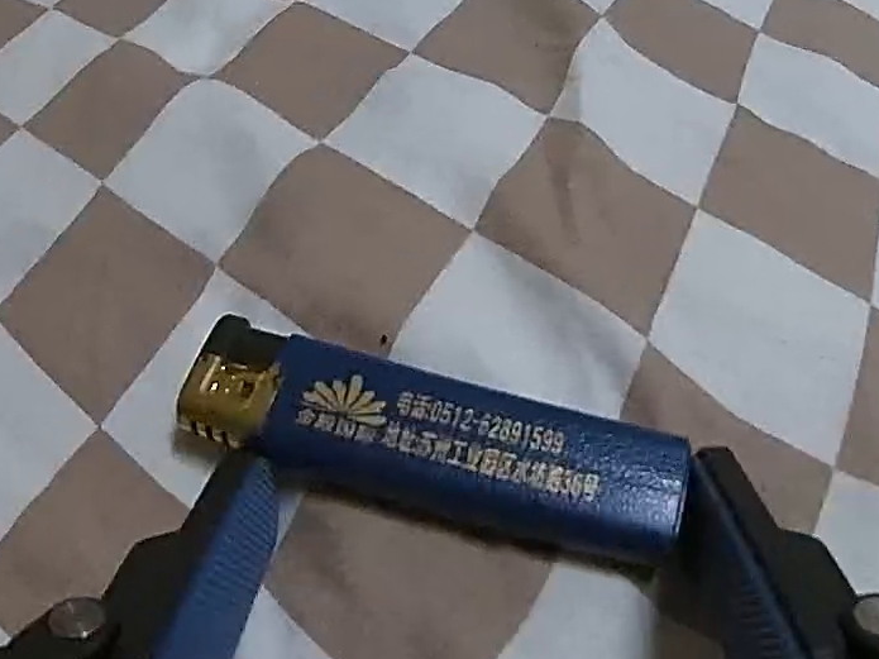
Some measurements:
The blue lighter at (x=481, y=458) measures 0.020 meters across.
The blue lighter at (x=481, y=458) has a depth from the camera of 0.108 meters.
